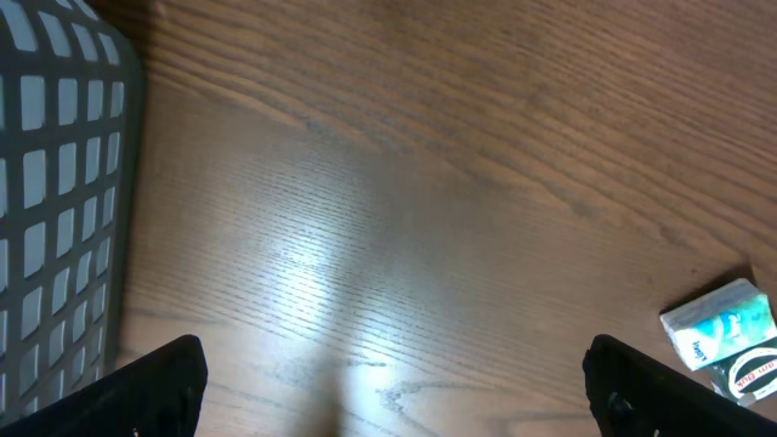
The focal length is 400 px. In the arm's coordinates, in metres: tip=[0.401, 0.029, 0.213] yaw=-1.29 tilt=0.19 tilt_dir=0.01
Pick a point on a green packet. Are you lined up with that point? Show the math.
Green packet: pixel (721, 323)
Going straight down, the gripper lands at: (375, 188)
Offset right in the image ~ 0.288 m
Offset up in the image ~ -0.110 m
Image right, in the arm's axes = (cos(yaw), sin(yaw)) = (cos(-1.29), sin(-1.29)) = (0.277, -0.961)
Image up, in the arm's axes = (-sin(yaw), cos(yaw)) = (0.961, 0.277)
Move = offset right * image right + offset up * image up = 0.288 * (0.277, -0.961) + (-0.110) * (0.961, 0.277) = (-0.026, -0.307) m
Target = tip + move = (0.401, 0.029) + (-0.026, -0.307) = (0.375, -0.278) m
Length of the move = sqrt((-0.026)**2 + (-0.307)**2) = 0.308 m
Lined up (within 0.02 m)? 0.308 >= 0.02, so no
